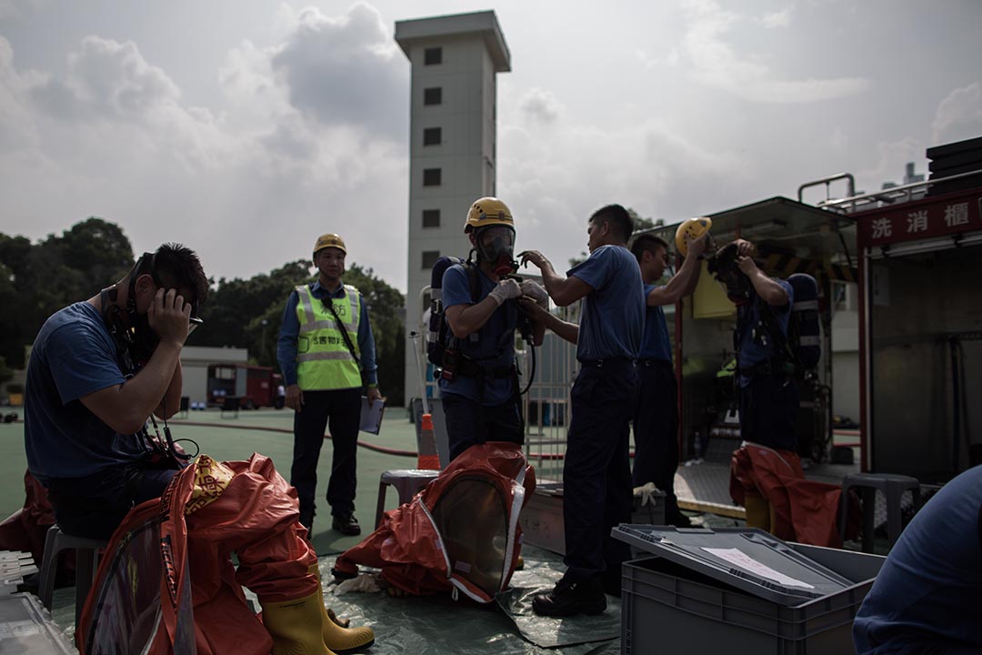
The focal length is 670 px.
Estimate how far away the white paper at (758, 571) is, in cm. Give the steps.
Opposite edges: (702, 548), (814, 588)
Real size ≈ 40.8 cm
Size in pixels = √((814 − 702)² + (588 − 548)²) = 119 px
Depth = focal length × real size ÷ size in pixels = 670 × 40.8 ÷ 119 = 229.7 cm
